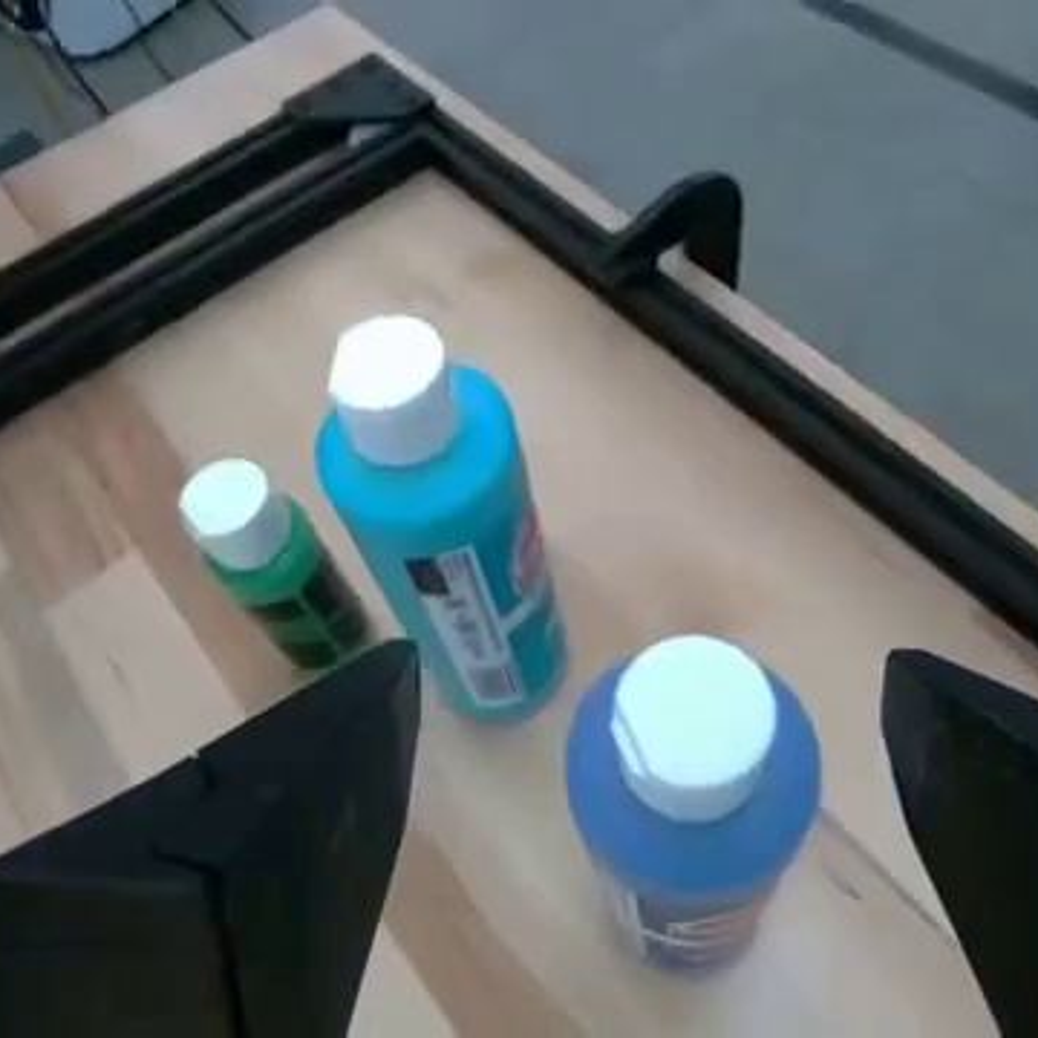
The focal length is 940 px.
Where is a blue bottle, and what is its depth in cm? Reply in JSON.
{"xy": [690, 803], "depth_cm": 16.1}
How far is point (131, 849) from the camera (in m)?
0.06
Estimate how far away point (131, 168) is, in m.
0.52
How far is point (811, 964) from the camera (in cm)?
28.4
